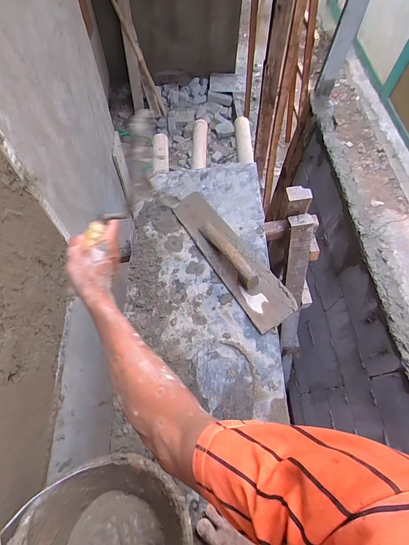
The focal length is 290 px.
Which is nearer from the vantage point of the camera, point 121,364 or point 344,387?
point 121,364

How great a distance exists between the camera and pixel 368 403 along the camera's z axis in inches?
39.47

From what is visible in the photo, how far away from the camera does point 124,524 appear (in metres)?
0.527

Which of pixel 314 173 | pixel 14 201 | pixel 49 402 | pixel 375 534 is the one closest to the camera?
pixel 375 534

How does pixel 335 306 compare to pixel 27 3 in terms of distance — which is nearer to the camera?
pixel 27 3

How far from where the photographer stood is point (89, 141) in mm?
1073

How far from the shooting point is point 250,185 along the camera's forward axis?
0.930 meters

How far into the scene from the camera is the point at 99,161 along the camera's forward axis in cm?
117.7

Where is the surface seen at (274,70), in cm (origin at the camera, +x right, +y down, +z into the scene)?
(48.9, -141.8, 206.5)

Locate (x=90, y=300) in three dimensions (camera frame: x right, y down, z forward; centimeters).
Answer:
(-15.9, 3.9, 40.9)

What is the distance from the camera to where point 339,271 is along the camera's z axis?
1.185 m

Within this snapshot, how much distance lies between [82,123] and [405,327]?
123.5 cm

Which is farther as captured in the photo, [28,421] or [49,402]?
[49,402]

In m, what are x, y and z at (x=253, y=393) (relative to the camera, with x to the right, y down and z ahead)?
(0.111, 0.271, 0.660)

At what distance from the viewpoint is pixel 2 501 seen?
486mm

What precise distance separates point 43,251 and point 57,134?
1.185 feet

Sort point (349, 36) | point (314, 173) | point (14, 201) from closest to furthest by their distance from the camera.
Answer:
1. point (14, 201)
2. point (349, 36)
3. point (314, 173)

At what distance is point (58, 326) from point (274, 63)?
2.234 meters

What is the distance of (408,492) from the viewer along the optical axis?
0.545ft

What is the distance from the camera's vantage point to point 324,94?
4.233 ft

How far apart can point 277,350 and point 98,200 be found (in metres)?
0.856

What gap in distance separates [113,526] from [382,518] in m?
0.551

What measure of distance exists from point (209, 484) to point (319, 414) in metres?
1.303
